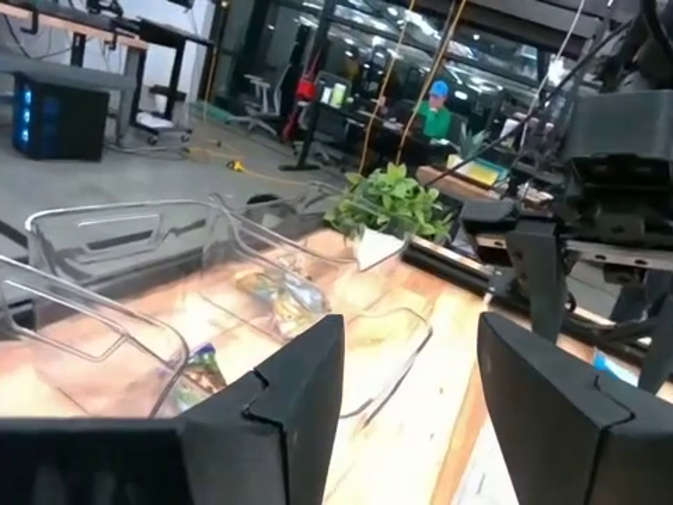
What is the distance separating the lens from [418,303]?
65.1 cm

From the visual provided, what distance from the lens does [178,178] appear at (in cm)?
374.4

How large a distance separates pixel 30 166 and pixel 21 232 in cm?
103.0

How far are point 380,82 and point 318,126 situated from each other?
866 millimetres

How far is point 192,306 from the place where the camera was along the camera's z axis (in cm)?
47.0

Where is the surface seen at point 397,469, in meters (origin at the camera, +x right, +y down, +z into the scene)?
(0.047, 0.167, 0.344)

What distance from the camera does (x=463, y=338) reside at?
23.09 inches

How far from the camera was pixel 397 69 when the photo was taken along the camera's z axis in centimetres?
488.3

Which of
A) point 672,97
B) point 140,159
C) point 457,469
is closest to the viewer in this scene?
point 672,97

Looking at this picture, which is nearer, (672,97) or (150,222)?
(672,97)

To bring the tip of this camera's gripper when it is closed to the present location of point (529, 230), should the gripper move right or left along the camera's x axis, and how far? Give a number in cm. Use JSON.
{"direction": "right", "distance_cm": 9.4}

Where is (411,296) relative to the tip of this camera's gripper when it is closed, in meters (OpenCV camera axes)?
(0.093, 0.045, 0.558)

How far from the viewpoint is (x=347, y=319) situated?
54.5cm

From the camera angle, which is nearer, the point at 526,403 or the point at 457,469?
the point at 526,403

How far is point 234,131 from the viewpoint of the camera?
594.2 centimetres

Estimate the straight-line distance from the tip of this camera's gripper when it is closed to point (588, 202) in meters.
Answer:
0.185

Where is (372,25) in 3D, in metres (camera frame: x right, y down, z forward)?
(0.391, -2.446, 4.897)

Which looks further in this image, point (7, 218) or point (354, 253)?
point (7, 218)

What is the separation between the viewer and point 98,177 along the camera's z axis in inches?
127.30

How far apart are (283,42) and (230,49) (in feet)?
2.310

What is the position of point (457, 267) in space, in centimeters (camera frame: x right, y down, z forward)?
(21.8, 2.7, 80.2)

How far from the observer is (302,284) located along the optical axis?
537mm

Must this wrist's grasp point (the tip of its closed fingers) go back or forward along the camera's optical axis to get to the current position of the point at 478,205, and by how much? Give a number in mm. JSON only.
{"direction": "forward", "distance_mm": 177}

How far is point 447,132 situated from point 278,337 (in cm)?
465.2

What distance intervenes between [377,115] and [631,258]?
4953mm

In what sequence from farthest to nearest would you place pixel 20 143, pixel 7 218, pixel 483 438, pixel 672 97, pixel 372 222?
pixel 20 143
pixel 7 218
pixel 372 222
pixel 483 438
pixel 672 97

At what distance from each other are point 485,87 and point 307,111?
2.001 m
